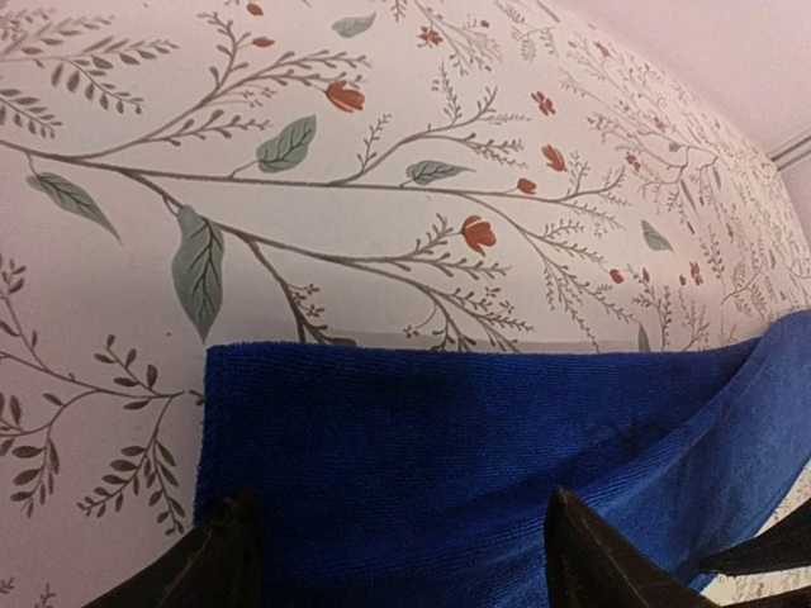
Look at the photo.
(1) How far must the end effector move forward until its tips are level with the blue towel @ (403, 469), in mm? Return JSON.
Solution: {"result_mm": 21}
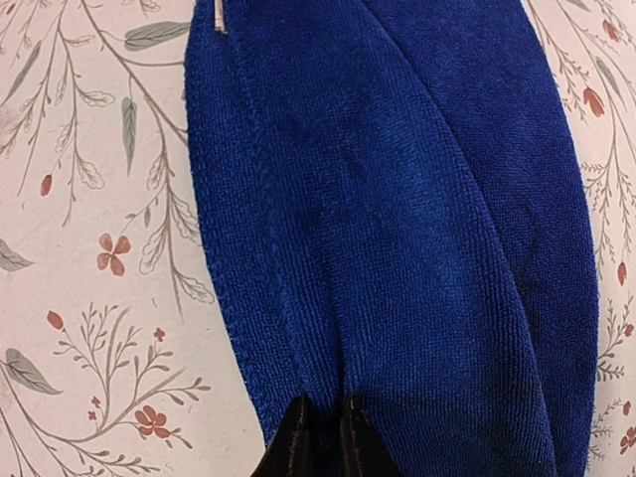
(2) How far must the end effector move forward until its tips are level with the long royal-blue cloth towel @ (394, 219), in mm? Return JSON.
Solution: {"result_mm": 26}
